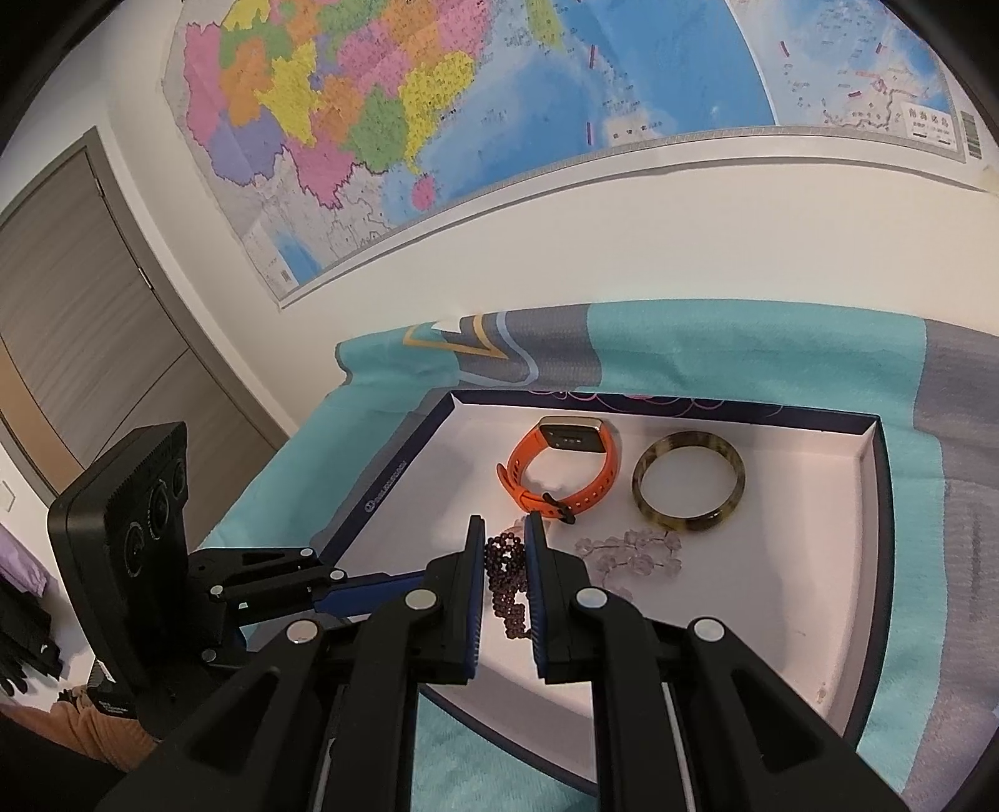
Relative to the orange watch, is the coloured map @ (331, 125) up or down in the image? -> up
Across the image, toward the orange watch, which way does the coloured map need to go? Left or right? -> right
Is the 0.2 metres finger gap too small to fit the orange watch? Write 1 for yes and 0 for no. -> 0
